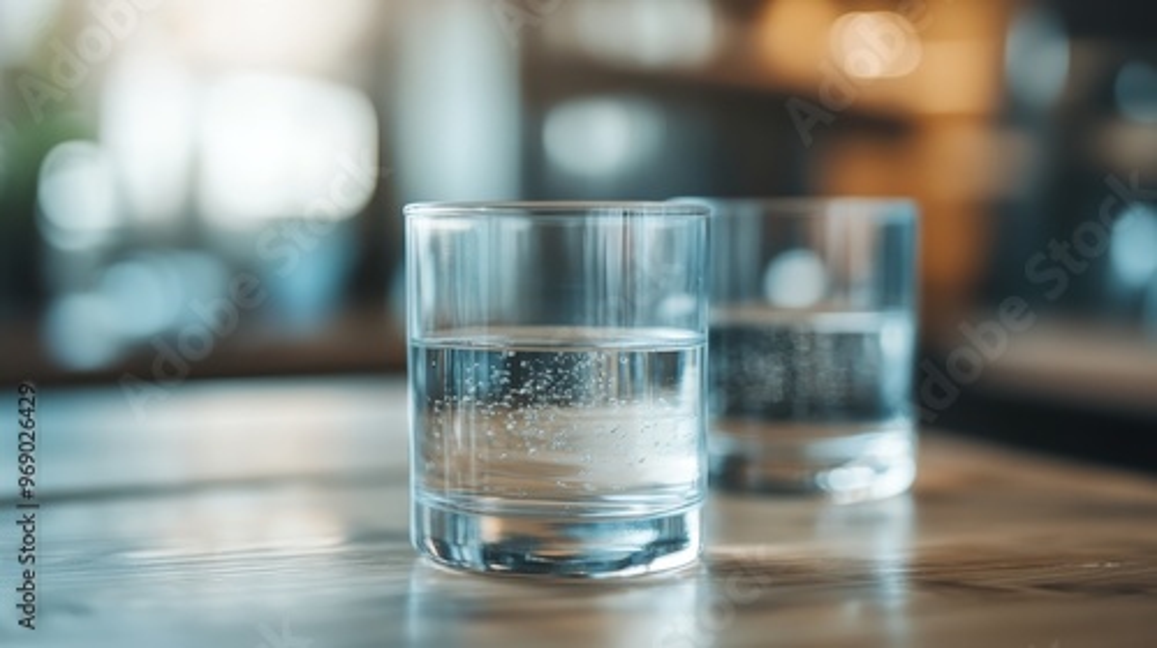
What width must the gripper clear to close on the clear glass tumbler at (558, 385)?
~7.7 centimeters
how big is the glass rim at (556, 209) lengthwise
~8.0 centimeters
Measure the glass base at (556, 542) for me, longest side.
~7.5 centimeters
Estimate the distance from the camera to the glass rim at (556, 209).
~59.5 centimeters
